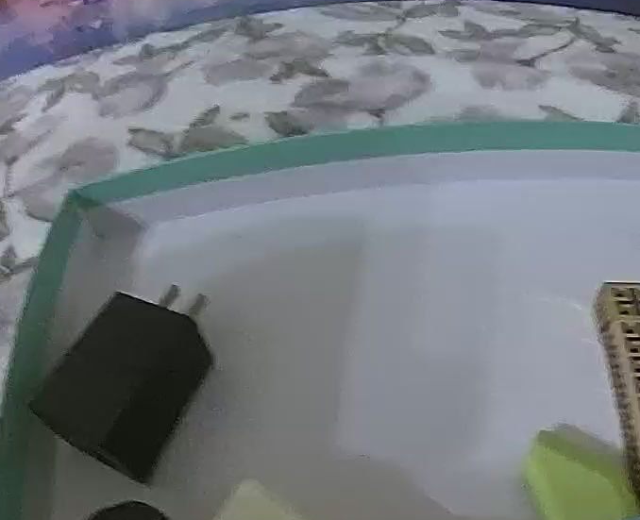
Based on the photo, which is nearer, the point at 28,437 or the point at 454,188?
the point at 28,437

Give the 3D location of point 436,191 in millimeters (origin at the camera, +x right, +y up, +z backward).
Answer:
(47, 30, -238)

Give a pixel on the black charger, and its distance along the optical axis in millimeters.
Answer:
(126, 382), 168 millimeters

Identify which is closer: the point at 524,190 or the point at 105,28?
the point at 524,190

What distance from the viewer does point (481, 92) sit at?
29.0cm

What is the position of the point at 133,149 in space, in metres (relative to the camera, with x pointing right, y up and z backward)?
(-0.097, 0.063, -0.296)

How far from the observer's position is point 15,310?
0.242 meters

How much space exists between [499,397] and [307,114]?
17.7 centimetres

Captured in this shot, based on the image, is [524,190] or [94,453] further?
[524,190]

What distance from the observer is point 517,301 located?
7.84 inches

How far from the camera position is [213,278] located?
0.226 metres

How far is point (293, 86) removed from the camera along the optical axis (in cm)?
31.3

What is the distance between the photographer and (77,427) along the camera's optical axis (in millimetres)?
159

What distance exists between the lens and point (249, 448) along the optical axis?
17.7 cm

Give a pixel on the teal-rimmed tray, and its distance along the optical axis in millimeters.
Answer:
(398, 137), 229 millimeters

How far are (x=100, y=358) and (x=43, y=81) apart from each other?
1.011 feet

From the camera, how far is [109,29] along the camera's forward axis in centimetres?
39.7

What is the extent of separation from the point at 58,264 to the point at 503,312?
172 millimetres

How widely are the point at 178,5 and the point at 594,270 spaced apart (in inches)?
13.14
